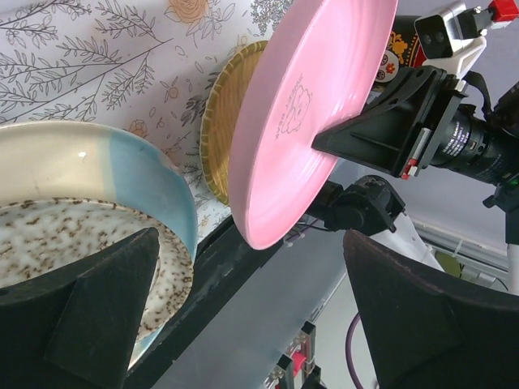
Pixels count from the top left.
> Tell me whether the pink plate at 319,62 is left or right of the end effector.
right
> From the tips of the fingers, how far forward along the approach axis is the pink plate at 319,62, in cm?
13.1
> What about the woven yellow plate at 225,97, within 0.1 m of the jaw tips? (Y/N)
N.
